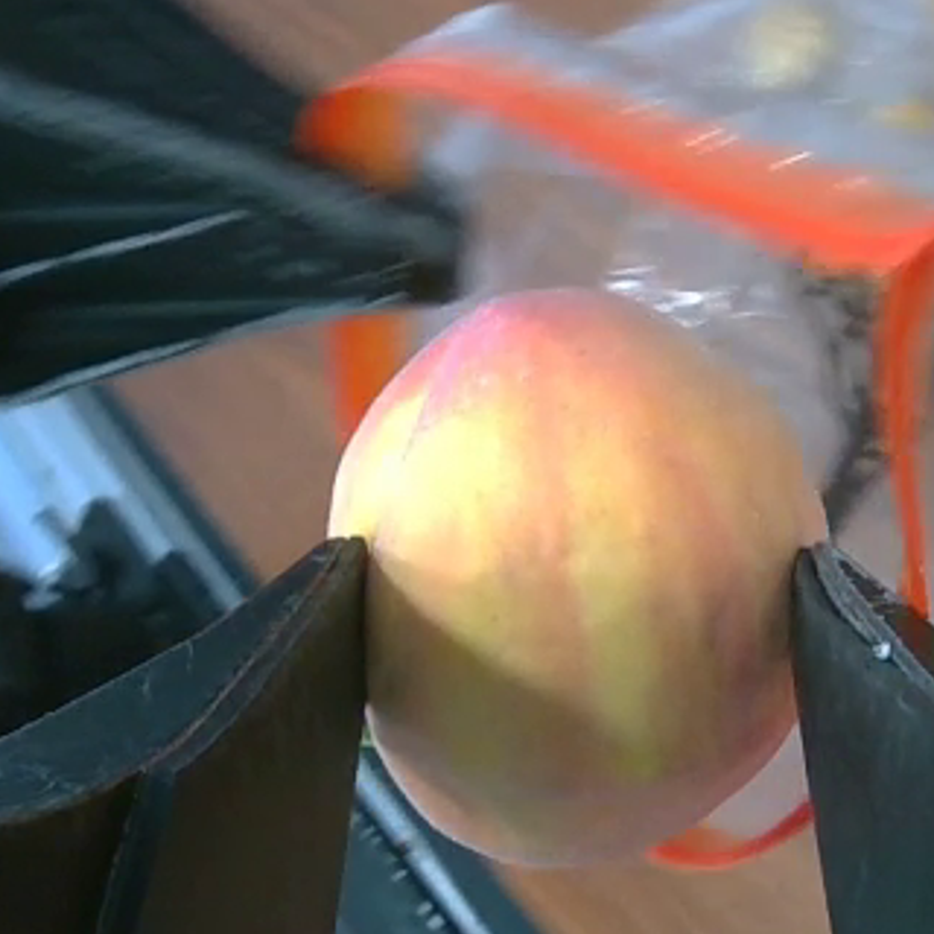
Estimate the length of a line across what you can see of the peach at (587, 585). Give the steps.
Actual size ≈ 7.1 cm
Opposite edges: (527, 296), (643, 850)
Apparent size = sqrt((643 - 527)^2 + (850 - 296)^2) = 566 px
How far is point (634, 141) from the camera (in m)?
0.15
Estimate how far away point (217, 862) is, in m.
0.08
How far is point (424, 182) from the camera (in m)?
0.17
